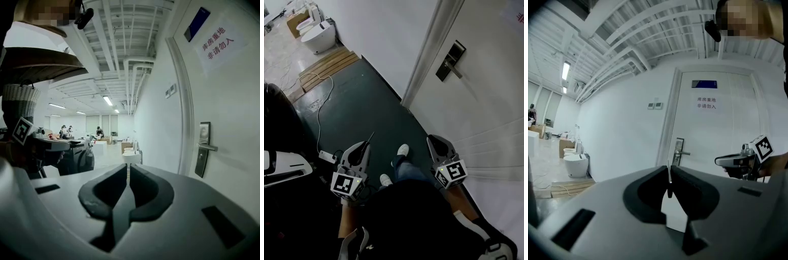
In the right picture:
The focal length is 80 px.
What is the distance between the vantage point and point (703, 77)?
0.704 meters

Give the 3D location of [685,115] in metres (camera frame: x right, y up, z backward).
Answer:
(0.273, 0.142, -0.735)

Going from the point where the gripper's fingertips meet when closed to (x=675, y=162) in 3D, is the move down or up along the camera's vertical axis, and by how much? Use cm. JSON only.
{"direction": "down", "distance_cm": 25.7}

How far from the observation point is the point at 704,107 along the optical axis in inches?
25.66

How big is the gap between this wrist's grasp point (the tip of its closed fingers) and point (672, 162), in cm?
65.9

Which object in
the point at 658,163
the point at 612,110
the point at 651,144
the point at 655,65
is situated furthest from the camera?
the point at 612,110

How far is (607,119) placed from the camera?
4.636 ft

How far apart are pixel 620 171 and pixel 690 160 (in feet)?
3.171

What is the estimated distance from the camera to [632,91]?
1214 mm

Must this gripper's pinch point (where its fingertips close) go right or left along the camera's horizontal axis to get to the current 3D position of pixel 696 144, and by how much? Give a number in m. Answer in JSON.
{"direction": "right", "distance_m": 0.329}

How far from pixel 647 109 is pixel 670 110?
1.080 feet

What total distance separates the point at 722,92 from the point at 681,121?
538mm

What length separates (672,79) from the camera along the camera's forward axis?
0.860 metres

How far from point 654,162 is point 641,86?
1.124 meters

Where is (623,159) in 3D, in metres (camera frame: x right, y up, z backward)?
(-0.495, -0.422, -1.009)

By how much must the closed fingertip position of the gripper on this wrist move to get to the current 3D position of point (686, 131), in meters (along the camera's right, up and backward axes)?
(0.253, 0.035, -0.590)

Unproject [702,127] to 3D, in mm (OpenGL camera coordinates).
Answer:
(411, 21, -632)

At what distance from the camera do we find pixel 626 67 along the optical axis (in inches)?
52.04

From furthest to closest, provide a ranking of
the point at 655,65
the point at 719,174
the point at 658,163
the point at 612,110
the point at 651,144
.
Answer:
the point at 612,110 → the point at 655,65 → the point at 651,144 → the point at 658,163 → the point at 719,174

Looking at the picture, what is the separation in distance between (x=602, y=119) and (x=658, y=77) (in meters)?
1.460

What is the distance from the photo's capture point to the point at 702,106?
0.665 meters

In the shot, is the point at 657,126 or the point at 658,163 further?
the point at 657,126

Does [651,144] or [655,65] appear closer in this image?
[651,144]

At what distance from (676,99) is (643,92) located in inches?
21.52

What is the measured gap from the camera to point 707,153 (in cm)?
57.4

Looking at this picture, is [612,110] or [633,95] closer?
[633,95]

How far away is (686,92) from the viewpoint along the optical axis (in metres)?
0.770
